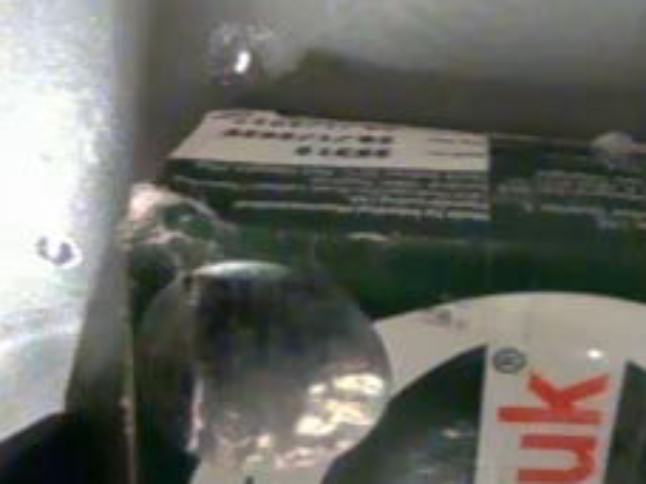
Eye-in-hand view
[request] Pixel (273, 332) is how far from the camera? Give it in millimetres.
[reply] Depth: 68 mm.
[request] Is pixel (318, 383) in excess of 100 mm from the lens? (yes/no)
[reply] no
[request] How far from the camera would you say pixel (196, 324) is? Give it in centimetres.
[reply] I'd estimate 6.9 cm.
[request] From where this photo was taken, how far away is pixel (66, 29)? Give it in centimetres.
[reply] It's 8.5 cm away.
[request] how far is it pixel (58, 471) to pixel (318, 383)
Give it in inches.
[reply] Just about 1.6 in.
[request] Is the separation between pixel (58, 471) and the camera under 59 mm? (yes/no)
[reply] no
